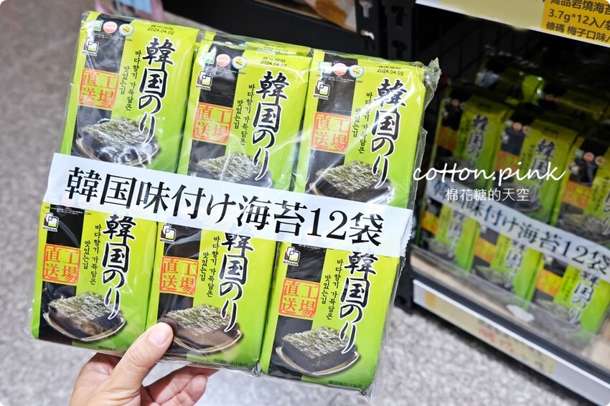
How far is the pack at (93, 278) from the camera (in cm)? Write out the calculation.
Endpoints: (99, 212), (83, 347)
Physical size ~ 9.9 cm
Apparent size = sqrt((99 - 83)**2 + (347 - 212)**2) = 136 px
Focal length ~ 530 px
Distance = focal length * physical size / apparent size = 530 * 9.9 / 136 = 38.6 cm
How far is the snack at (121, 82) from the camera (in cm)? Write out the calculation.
Endpoints: (140, 20), (117, 163)
Physical size ~ 10.5 cm
Apparent size = sqrt((140 - 117)**2 + (163 - 20)**2) = 145 px
Distance = focal length * physical size / apparent size = 530 * 10.5 / 145 = 38.4 cm
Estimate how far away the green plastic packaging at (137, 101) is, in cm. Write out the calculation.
Endpoints: (138, 19), (115, 163)
Physical size ~ 10.5 cm
Apparent size = sqrt((138 - 115)**2 + (163 - 19)**2) = 146 px
Distance = focal length * physical size / apparent size = 530 * 10.5 / 146 = 38.1 cm
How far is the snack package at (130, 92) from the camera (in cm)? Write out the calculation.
Endpoints: (142, 19), (117, 164)
Physical size ~ 10.5 cm
Apparent size = sqrt((142 - 117)**2 + (164 - 19)**2) = 147 px
Distance = focal length * physical size / apparent size = 530 * 10.5 / 147 = 37.9 cm
